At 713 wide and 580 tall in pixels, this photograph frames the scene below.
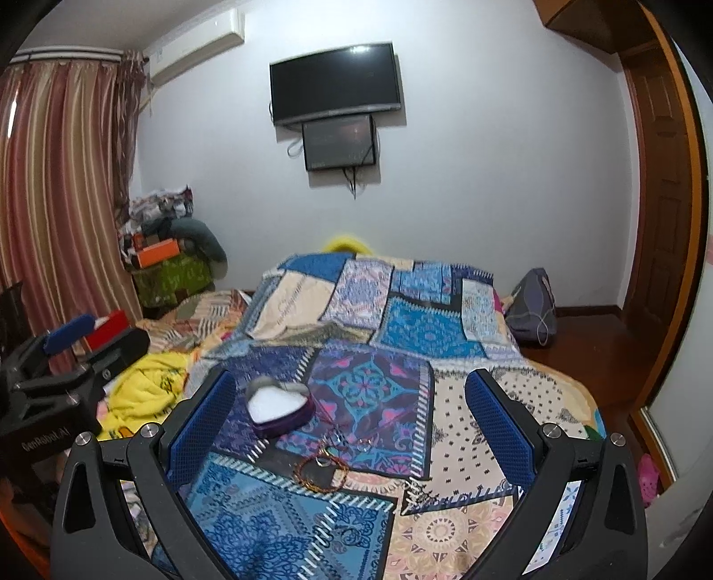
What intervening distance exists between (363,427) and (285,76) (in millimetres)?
1724

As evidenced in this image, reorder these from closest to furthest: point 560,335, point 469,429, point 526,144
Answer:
1. point 469,429
2. point 526,144
3. point 560,335

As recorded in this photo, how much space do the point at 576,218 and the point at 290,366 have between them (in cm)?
182.9

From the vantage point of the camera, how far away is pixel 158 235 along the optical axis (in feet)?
4.572

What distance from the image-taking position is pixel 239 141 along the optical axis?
4.838 feet

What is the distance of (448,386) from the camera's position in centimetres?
38.4

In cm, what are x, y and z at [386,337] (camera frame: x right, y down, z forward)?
(8.8, 9.6, 62.4)

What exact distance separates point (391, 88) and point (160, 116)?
177.8cm

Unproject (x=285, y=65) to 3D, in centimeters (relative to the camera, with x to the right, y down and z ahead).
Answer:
(-36.5, -134.5, 116.7)

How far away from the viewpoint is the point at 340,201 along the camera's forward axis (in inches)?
60.39

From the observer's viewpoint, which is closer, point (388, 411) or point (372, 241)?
point (388, 411)

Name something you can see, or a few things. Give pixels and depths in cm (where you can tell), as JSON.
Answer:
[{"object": "bag", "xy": [533, 308], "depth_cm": 127.4}, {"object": "beaded bracelet", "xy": [320, 473]}]

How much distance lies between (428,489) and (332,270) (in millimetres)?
744

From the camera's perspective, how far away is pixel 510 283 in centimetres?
151.4

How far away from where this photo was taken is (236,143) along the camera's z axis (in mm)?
1484

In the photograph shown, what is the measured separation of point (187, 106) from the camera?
140.3cm

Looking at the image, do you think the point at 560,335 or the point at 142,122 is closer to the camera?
the point at 560,335

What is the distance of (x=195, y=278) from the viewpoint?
1672 mm
